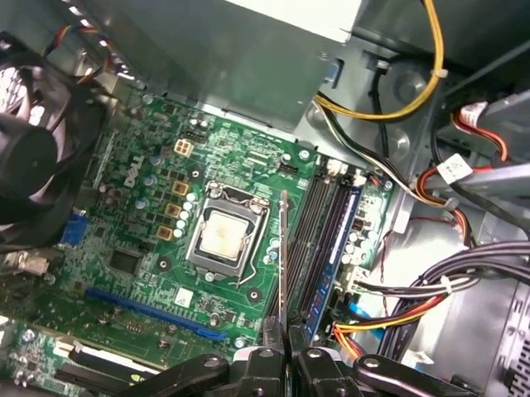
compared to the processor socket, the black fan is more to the left in this shot.
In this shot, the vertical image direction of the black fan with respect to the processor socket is up.
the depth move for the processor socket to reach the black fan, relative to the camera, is closer
